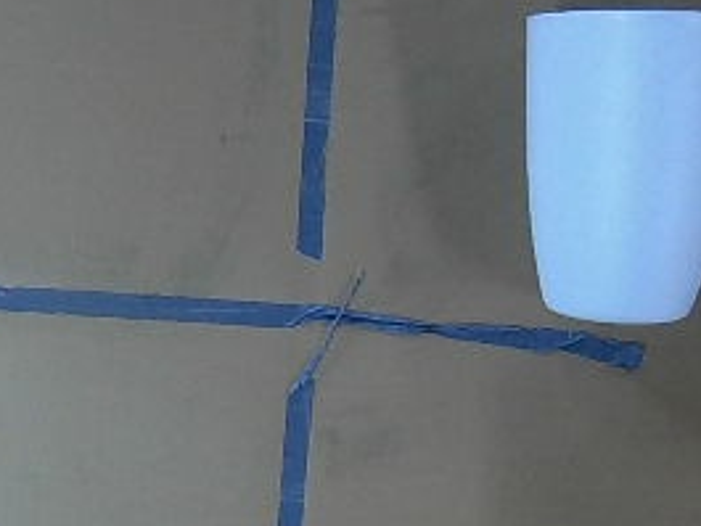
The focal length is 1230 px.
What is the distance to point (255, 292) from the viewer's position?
48.7cm

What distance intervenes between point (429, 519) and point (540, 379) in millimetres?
72

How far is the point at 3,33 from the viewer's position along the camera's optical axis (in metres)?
0.479

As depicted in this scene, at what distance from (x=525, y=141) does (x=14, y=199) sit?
0.201 metres

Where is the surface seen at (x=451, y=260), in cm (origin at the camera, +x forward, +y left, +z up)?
(49.1, -4.0, 0.1)

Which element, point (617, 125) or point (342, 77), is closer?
point (617, 125)

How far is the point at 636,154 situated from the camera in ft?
1.402

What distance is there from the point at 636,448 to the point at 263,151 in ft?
0.625

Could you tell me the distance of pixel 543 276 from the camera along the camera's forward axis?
0.461m

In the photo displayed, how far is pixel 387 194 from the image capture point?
489 millimetres

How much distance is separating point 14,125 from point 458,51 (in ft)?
0.574

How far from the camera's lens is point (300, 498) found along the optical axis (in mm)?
490

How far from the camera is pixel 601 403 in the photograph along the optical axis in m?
0.496

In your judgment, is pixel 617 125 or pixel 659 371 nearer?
pixel 617 125

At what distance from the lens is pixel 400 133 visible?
48.9cm

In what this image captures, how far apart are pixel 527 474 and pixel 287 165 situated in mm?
157

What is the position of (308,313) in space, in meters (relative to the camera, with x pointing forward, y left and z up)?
(0.488, 0.017, -0.020)

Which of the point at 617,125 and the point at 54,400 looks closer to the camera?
the point at 617,125

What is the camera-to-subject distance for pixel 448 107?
49.0 cm

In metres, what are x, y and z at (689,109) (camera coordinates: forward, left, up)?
(0.425, -0.113, 0.051)

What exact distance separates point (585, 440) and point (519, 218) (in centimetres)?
9.3
